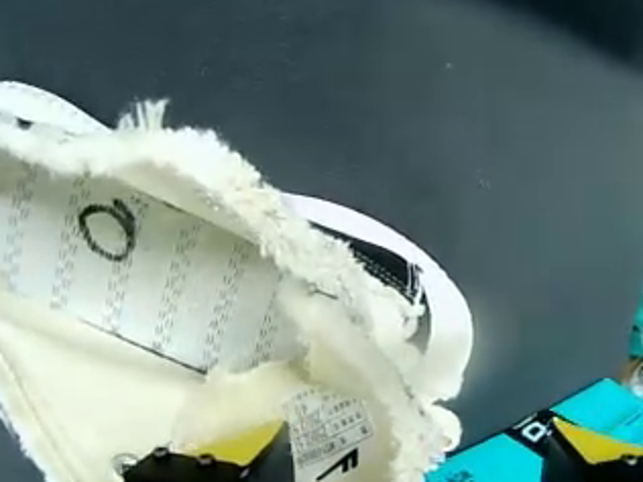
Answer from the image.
What distance is there between point (x=100, y=249) and the shoe @ (x=157, y=320)? Give it in inches. Reply in plain English.
Answer: About 1.5 inches apart.
What's the camera depth reading for the shoe @ (x=157, y=320)? Give it in inches. Reply in plain English.
Answer: That's 6.7 inches.
Please tell me the depth of point (x=617, y=352) as seen from the camera. Give it in inches. Reply in plain English.
Answer: That's 14.0 inches.
For this image, determine the depth of point (x=424, y=190). Give it in inches. Reply in plain English.
Answer: Around 8.4 inches.
What's the distance between point (x=245, y=114) and point (x=102, y=226)? Give it in inches. Reply in plain English.
Answer: Around 2.9 inches, point to point.
Point (x=499, y=37) — depth? Give it in inches. Reply in plain English.
Answer: 7.9 inches, roughly.
